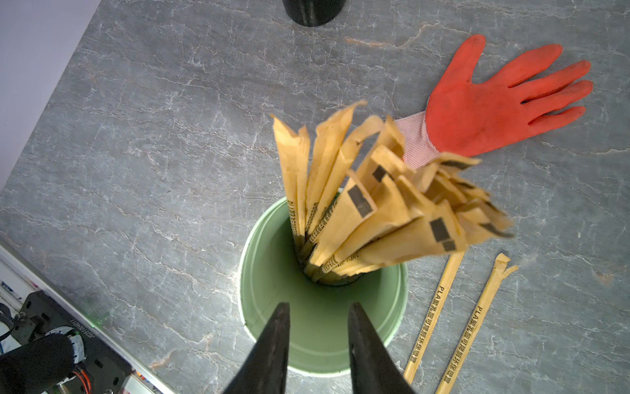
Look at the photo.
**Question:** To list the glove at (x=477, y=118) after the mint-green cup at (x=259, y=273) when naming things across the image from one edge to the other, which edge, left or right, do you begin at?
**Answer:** Left

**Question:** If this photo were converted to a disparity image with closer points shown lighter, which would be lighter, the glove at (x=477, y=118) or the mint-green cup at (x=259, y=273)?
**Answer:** The mint-green cup

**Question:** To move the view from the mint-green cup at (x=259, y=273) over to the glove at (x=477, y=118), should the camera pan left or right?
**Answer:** Right

